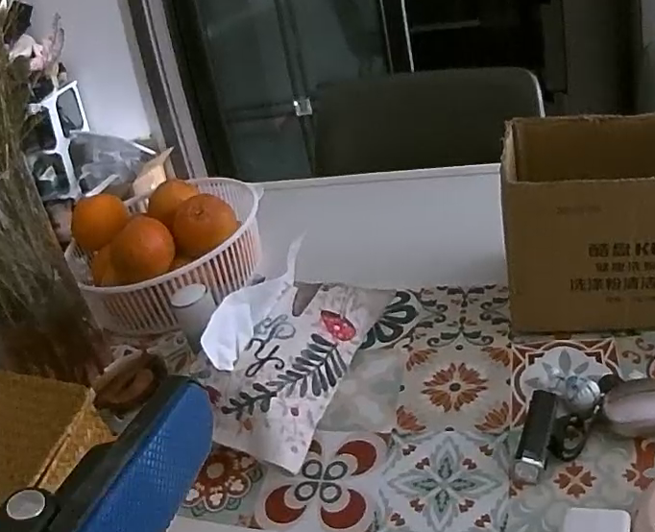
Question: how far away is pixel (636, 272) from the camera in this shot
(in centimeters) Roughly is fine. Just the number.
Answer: 43

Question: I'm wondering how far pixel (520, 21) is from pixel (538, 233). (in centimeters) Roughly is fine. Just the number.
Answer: 148

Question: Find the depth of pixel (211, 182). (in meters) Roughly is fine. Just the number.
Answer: 0.80

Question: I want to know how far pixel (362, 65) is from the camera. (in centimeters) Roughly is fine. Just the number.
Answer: 174

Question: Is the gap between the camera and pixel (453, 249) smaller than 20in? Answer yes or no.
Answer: no

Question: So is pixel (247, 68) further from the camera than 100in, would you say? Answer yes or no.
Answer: no

